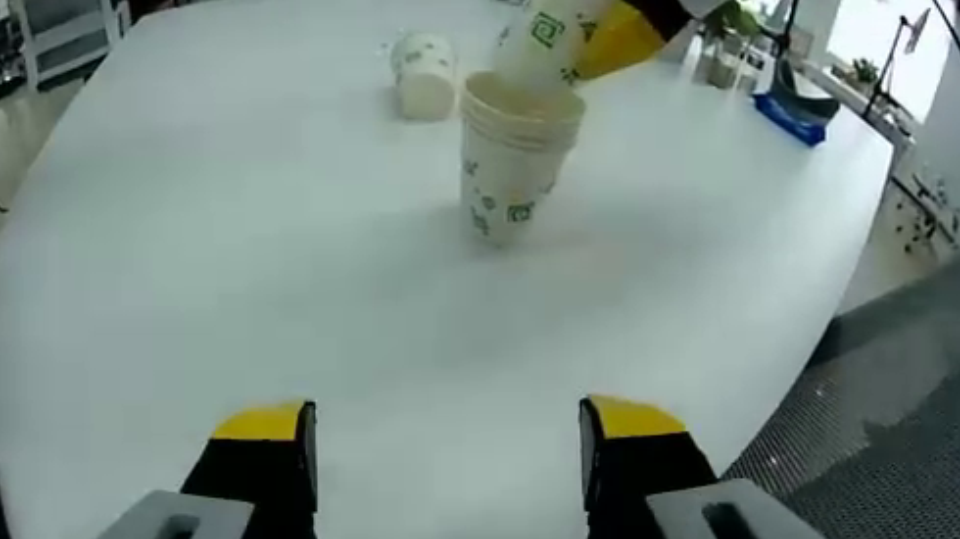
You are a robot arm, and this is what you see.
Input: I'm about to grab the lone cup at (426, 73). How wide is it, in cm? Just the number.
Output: 6.0
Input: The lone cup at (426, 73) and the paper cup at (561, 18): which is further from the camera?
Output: lone cup
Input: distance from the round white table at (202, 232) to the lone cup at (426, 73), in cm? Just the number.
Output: 23.8
